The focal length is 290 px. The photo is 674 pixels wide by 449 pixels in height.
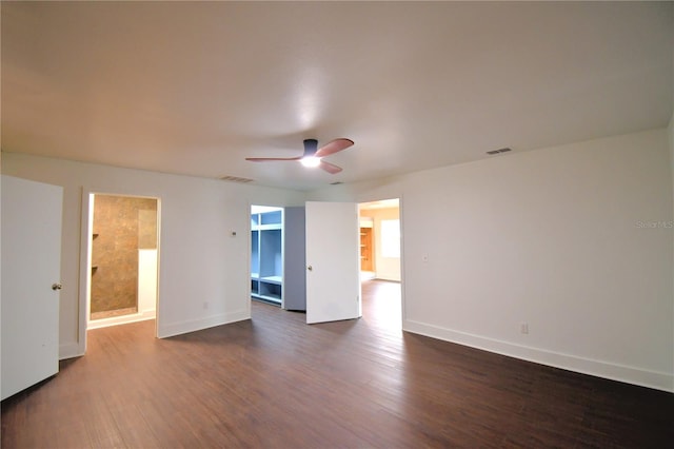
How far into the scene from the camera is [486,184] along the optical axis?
3.81 m

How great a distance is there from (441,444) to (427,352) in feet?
5.55

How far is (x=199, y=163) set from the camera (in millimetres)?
3865

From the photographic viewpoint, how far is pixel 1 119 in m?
2.40

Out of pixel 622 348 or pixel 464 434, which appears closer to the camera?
pixel 464 434

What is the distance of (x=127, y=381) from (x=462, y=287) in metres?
4.06

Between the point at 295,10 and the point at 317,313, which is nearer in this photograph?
the point at 295,10

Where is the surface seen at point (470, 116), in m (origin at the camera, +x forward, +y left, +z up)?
(2.46, -1.13, 0.92)

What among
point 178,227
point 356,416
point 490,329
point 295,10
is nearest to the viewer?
point 295,10

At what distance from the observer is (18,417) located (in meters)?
2.34

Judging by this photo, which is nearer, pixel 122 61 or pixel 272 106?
pixel 122 61

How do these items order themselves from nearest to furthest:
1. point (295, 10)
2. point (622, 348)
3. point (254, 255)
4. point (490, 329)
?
1. point (295, 10)
2. point (622, 348)
3. point (490, 329)
4. point (254, 255)

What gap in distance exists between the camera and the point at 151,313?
5344mm

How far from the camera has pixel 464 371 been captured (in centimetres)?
314

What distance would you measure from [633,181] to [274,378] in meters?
4.10

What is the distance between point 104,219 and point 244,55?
543 centimetres

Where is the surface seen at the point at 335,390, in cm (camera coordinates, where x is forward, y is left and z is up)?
(273, 1, -156)

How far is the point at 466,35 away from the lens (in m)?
1.47

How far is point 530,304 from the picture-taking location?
3.44m

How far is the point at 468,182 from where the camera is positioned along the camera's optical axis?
13.0 feet

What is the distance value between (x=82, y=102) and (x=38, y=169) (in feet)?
7.10

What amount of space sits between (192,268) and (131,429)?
2.65 m

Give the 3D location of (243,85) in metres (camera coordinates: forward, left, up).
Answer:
(1.92, 0.62, 0.91)
